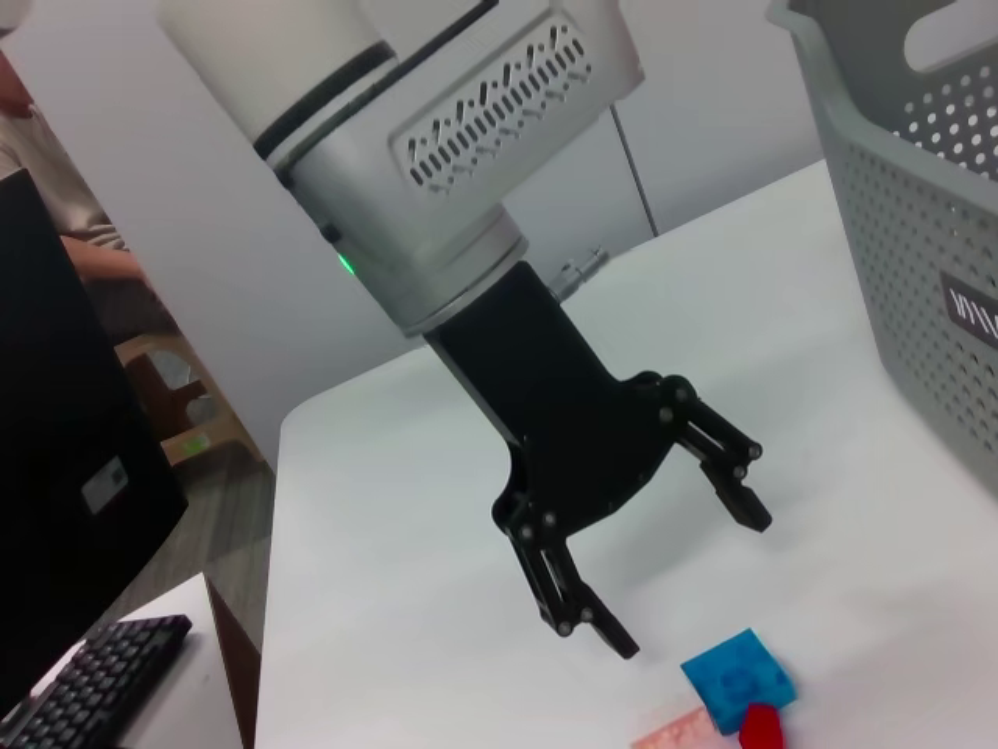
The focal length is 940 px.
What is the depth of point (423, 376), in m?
0.713
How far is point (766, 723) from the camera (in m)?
0.333
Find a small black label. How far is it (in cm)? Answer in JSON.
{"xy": [972, 308], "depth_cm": 33.6}
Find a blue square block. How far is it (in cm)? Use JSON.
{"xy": [736, 674], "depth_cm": 35.9}
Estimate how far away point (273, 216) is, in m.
0.754
